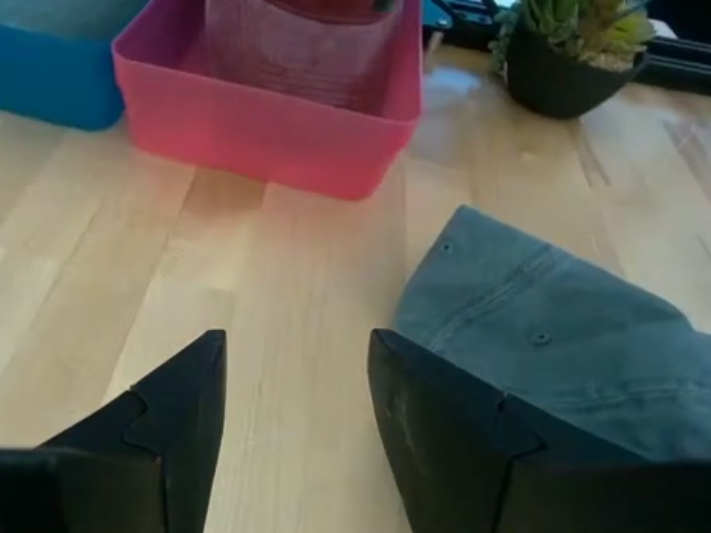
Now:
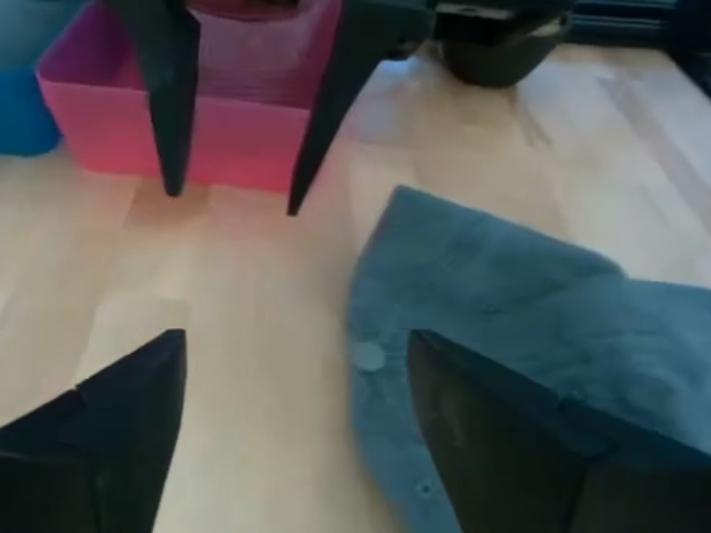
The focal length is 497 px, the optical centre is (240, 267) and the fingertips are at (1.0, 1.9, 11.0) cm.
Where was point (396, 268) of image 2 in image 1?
[450, 287]
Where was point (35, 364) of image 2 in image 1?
[82, 337]
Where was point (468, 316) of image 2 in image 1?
[517, 345]
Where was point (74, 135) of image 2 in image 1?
[139, 115]
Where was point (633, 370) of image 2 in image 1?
[691, 420]
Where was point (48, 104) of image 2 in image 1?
[118, 81]
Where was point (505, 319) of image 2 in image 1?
[555, 353]
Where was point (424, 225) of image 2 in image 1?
[484, 247]
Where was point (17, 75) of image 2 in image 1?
[92, 49]
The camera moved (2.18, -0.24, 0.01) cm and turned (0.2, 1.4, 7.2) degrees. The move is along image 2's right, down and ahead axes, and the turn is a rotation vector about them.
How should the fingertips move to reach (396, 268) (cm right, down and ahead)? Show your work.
In image 1: (450, 287)
Lens distortion: small
Corrected for the turn = (450, 287) rotated by (-0.2, -1.4, -7.2) degrees = (437, 263)
Shift in x = 437 − 396 = 41 px
Pixels from centre = 437 − 240 = 197 px
Depth = (focal length × move right − pixels from centre × move ahead) / shift = (497 × 2.18 − 197 × 0.01) / 41 = (1083.46 − 1.97) / 41 = 1081.49 / 41 = 26.4 cm
Right of the camera = (x − centre x) × depth / focal length = (396 − 240) × 26.4 / 497 = 8.3 cm
Down from the camera = (y − centre y) × depth / focal length = (268 − 267) × 26.4 / 497 = 0.1 cm
From the fingertips = (right, down, depth) − fingertips = (8.3, 0.1, 26.4) − (1.0, 1.9, 11.0) = (7.3, -1.8, 15.4) cm
Is that point where the fingertips would close? no
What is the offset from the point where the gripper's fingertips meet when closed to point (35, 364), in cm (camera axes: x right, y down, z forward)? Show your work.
In image 1: (82, 337)
Lens distortion: small
Corrected for the turn = (82, 337) rotated by (-0.2, -1.4, -7.2) degrees = (79, 360)
Shift in x = 79 − 35 = 44 px
Pixels from centre = 79 − 240 = -161 px
Depth = (focal length × move right − pixels from centre × move ahead) / shift = (497 × 2.18 − (-161) × 0.01) / 44 = (1083.46 − (-1.61)) / 44 = 1085.07 / 44 = 24.7 cm
Right of the camera = (x − centre x) × depth / focal length = (35 − 240) × 24.7 / 497 = -10.2 cm
Down from the camera = (y − centre y) × depth / focal length = (364 − 267) × 24.7 / 497 = 4.8 cm
From the fingertips = (right, down, depth) − fingertips = (-10.2, 4.8, 24.7) − (1.0, 1.9, 11.0) = (-11.2, 2.9, 13.7) cm
Is that point where the fingertips would close? no
